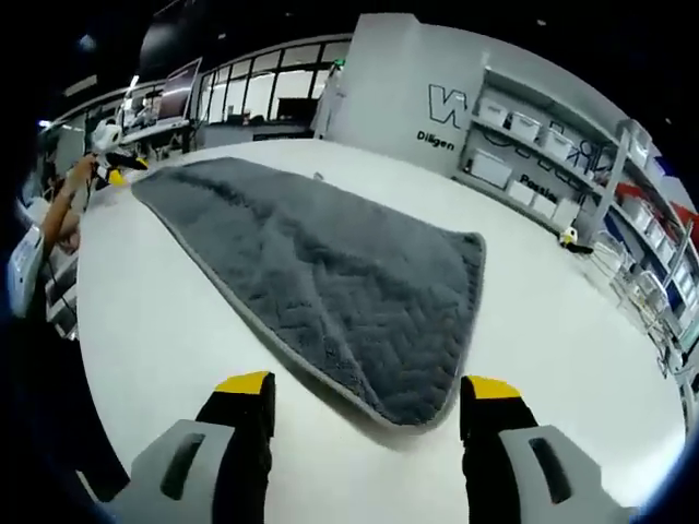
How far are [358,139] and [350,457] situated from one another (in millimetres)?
3030

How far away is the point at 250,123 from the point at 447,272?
2630mm

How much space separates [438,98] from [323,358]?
288.5 centimetres

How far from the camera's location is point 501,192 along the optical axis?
1734 mm

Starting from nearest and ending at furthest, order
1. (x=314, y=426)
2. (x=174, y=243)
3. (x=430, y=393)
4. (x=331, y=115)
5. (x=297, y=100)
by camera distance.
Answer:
(x=314, y=426)
(x=430, y=393)
(x=174, y=243)
(x=331, y=115)
(x=297, y=100)

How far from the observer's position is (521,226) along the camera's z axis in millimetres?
656

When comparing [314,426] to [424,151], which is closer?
[314,426]

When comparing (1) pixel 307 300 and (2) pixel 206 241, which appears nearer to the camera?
(1) pixel 307 300

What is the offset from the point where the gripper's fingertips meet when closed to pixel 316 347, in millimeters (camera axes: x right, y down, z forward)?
(-44, -1, 29)

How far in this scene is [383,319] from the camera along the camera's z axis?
192 mm

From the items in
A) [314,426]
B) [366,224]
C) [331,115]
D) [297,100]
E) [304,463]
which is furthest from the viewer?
[297,100]

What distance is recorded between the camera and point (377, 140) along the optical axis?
8.227 feet

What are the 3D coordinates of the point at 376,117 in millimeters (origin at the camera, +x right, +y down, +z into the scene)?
(172, -1881, 2353)

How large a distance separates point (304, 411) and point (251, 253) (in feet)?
0.554

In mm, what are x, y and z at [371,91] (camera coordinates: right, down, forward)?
(118, -2197, 2173)

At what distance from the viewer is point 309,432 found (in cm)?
11.0

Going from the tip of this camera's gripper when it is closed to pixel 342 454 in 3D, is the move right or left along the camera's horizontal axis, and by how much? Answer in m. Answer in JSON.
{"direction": "left", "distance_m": 0.023}

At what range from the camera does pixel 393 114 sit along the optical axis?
227.3 centimetres

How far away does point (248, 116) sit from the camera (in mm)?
1898

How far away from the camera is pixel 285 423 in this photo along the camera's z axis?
11.1cm

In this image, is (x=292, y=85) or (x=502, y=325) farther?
(x=292, y=85)

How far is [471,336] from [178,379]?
0.240 metres

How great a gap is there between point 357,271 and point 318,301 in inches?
2.34

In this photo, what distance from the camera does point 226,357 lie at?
0.134 m

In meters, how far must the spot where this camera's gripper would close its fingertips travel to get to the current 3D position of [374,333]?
0.052

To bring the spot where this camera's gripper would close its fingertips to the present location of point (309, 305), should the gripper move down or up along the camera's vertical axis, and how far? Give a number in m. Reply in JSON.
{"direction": "up", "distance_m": 0.028}

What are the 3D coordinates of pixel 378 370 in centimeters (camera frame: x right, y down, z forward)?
(1.2, 7.0, 15.4)
